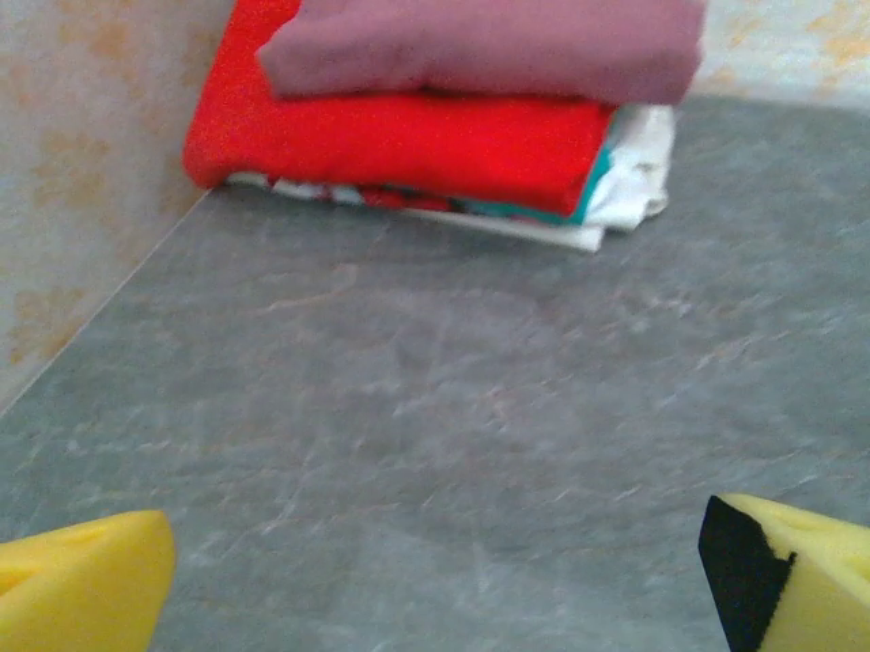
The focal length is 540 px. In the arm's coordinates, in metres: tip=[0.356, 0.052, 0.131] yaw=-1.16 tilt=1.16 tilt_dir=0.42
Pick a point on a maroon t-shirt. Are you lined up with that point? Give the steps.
Maroon t-shirt: at (490, 49)
Going straight down, the gripper lands at: (444, 648)
Gap right in the picture ≈ 0.028 m
Gap up in the picture ≈ 0.245 m
Picture right, in the arm's axes = (cos(yaw), sin(yaw)) = (cos(-1.16), sin(-1.16)) = (0.399, -0.917)
Picture up, in the arm's axes = (-sin(yaw), cos(yaw)) = (0.917, 0.399)
Move = gap right * picture right + gap up * picture up = 0.028 * (0.399, -0.917) + 0.245 * (0.917, 0.399) = (0.236, 0.072) m
Target = tip + move = (0.356, 0.052) + (0.236, 0.072) = (0.592, 0.124) m
Distance to move = sqrt(0.236^2 + 0.072^2) = 0.247 m
Lined up (within 0.02 m)? 0.247 >= 0.02, so no
